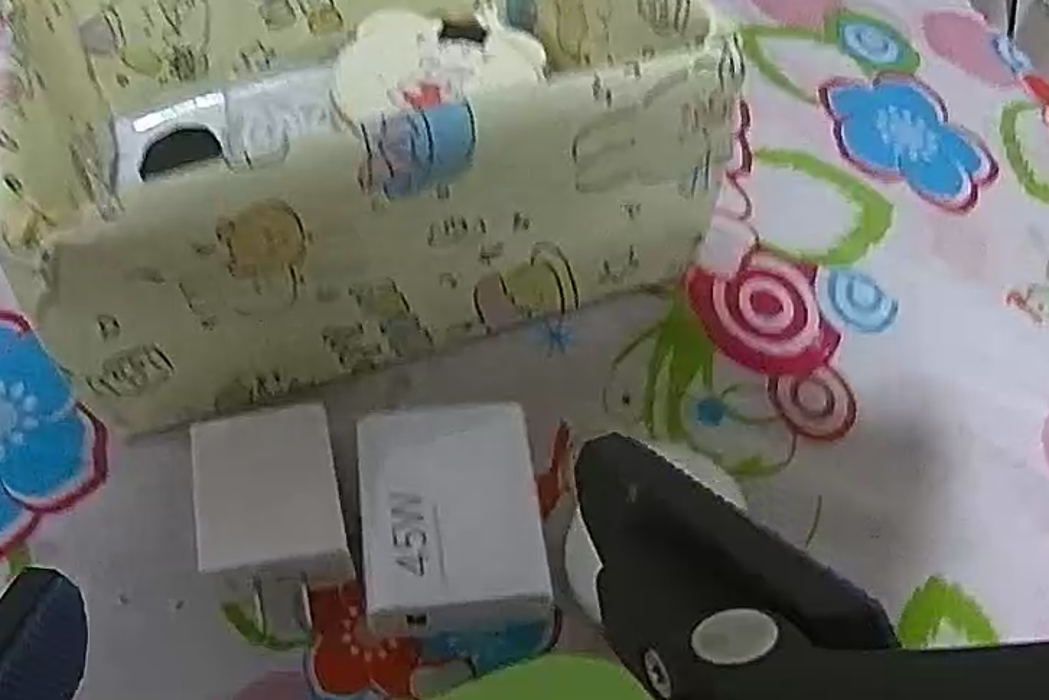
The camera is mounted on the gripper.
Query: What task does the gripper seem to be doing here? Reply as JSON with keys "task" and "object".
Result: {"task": "picking up or placing a charger", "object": "white charger"}
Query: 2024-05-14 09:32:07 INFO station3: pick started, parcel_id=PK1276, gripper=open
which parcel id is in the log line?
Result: PK1276
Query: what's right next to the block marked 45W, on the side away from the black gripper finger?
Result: another white charger, with metal prongs
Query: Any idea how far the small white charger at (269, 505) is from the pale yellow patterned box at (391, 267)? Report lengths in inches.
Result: Roughly 2.7 inches.
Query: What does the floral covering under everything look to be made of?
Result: It looks like printed fabric, though it could be a thin plastic sheet.
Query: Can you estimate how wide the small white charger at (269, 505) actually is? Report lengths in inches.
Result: Roughly 1.5 inches.
